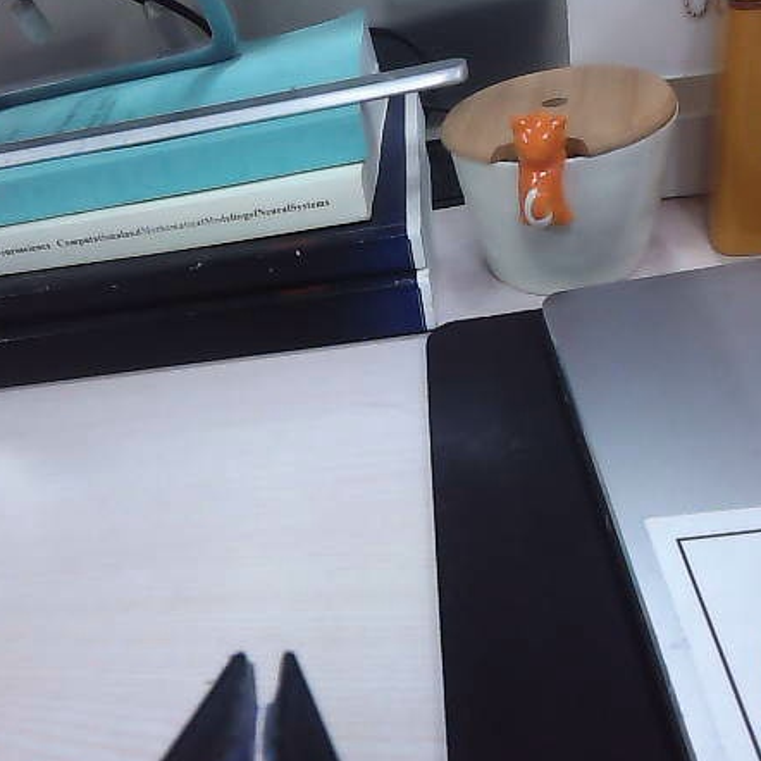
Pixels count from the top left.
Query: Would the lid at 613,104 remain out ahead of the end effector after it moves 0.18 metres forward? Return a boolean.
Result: True
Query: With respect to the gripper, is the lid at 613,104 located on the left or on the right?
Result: Right.
